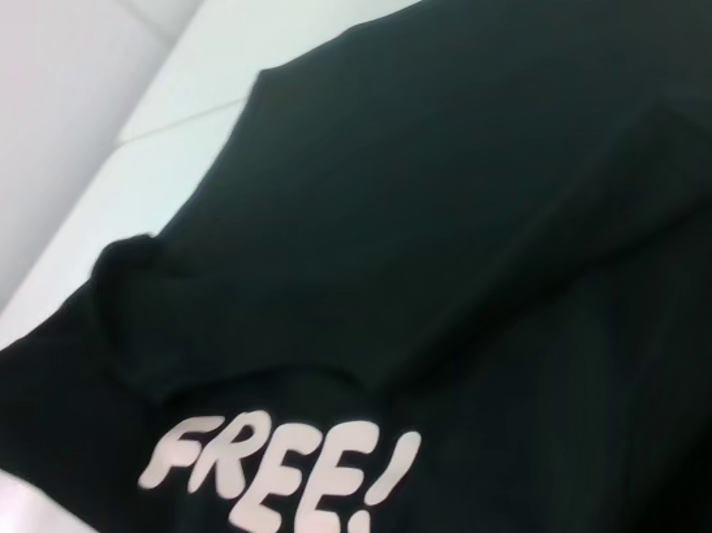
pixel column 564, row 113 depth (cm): 37.2
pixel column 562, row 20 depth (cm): 42.0
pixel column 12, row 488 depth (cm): 55.7
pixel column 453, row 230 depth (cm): 37.1
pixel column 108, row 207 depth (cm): 78.6
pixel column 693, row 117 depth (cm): 31.0
